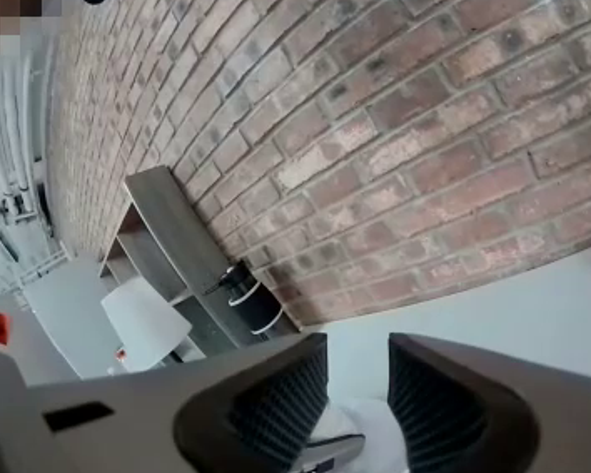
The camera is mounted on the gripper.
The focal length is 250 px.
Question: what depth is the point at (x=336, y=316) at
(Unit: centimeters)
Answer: 60.9

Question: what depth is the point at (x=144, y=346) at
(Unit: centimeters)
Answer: 50.6

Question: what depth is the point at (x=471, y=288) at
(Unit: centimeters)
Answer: 38.9

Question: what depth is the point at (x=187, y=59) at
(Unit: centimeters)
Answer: 48.7

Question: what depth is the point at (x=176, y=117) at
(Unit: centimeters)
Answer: 58.6

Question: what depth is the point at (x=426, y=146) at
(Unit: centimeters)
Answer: 32.6

